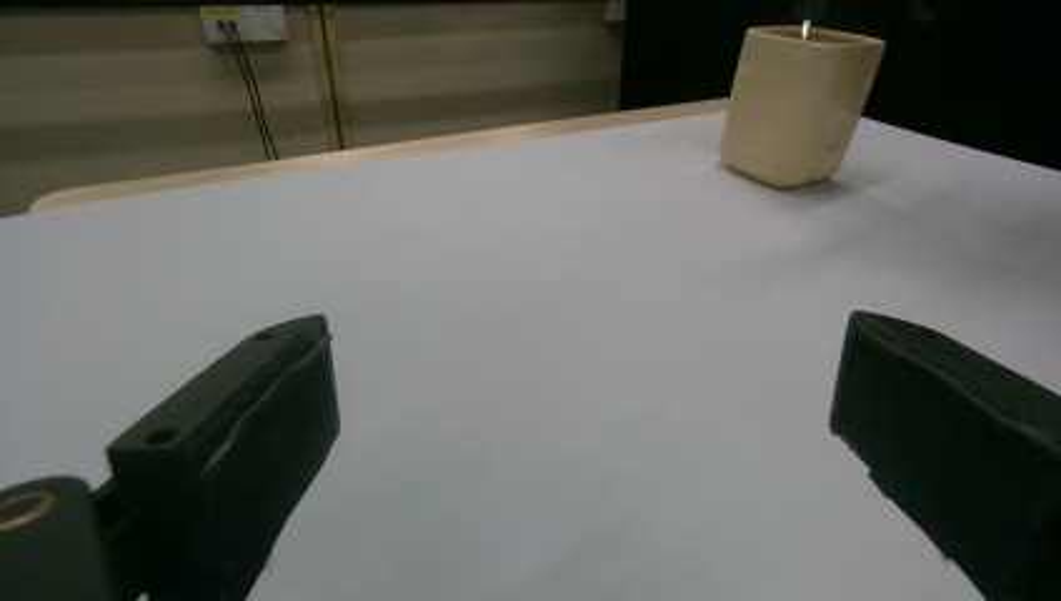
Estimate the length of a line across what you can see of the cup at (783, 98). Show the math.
True size ≈ 10.1 cm
Edges: (734, 80), (856, 124)
Size in the image = sqrt((856 - 734)^2 + (124 - 80)^2) = 130 px
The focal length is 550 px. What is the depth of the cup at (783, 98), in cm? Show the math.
Distance from the camera = focal length * true size / size in the image = 550 * 10.1 / 130 = 42.7 cm
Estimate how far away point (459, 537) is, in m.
0.180
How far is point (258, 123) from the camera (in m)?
1.358
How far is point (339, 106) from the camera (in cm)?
145.7
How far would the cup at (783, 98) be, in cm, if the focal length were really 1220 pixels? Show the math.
Distance from the camera = focal length * true size / size in the image = 1220 * 10.1 / 130 = 94.8 cm
